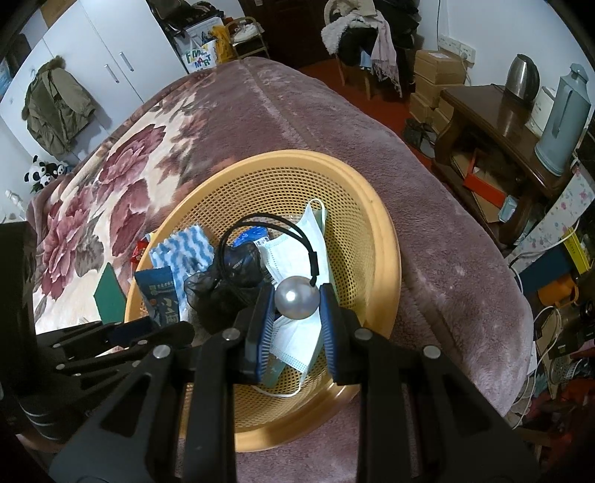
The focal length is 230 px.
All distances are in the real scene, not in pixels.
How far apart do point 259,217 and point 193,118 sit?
0.524 metres

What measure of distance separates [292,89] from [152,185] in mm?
427

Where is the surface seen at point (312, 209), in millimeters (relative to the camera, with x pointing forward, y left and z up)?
(220, -18, 27)

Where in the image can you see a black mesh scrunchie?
(223, 286)

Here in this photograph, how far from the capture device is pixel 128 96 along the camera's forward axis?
109.7 cm

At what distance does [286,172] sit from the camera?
0.761 ft

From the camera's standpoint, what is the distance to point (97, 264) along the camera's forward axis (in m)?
0.416

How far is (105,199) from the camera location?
22.68 inches

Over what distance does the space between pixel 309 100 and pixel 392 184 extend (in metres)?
0.297

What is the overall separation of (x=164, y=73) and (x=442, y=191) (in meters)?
1.798

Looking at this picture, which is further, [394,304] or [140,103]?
[140,103]

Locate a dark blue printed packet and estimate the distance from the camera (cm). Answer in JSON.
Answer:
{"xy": [160, 297], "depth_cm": 15.7}

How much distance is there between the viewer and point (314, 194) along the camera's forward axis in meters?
0.223

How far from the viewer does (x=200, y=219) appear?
278 mm

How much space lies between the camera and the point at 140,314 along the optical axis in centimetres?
20.7

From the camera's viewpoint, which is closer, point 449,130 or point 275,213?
point 275,213

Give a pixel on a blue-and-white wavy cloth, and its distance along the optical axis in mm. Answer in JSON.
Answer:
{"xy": [182, 253], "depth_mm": 261}

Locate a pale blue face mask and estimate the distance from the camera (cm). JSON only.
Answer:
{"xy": [316, 230], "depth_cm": 20.6}

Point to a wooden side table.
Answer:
[483, 115]

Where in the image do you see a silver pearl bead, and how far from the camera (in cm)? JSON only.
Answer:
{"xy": [296, 303], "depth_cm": 11.1}

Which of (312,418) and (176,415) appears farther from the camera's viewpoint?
(312,418)

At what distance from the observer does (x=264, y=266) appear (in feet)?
0.731

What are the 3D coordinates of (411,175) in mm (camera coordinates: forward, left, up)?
(312, -181, 95)
